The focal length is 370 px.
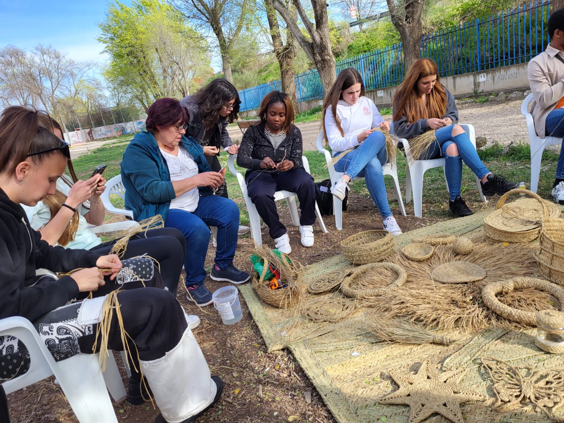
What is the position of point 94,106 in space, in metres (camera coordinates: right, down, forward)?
(-17.55, -9.82, 34.91)

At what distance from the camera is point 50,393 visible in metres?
2.01

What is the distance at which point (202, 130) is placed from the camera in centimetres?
331

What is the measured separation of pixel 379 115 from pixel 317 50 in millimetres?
4680

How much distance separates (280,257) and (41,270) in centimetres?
140

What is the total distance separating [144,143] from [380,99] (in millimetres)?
12151

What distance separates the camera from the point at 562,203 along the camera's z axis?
317 centimetres

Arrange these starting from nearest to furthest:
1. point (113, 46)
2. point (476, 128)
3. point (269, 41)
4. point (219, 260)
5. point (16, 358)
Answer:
point (16, 358), point (219, 260), point (476, 128), point (269, 41), point (113, 46)

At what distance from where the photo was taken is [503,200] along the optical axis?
8.27ft

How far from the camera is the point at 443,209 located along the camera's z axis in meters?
3.66

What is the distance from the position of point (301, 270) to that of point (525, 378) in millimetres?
1478

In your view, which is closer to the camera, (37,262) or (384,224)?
(37,262)

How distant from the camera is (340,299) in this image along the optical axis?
2346mm

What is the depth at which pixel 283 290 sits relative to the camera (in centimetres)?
242

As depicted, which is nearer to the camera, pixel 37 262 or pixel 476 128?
pixel 37 262

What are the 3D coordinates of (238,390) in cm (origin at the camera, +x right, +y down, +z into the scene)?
(-21, 87, 181)

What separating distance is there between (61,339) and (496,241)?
8.59ft

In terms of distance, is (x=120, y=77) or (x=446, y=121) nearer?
(x=446, y=121)

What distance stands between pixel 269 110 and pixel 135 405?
2426mm

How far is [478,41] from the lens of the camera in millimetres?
9312

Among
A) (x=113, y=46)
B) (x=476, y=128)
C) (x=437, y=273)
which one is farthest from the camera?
(x=113, y=46)

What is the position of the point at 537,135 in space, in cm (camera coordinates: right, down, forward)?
(237, -71, 346)

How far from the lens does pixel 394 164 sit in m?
3.66
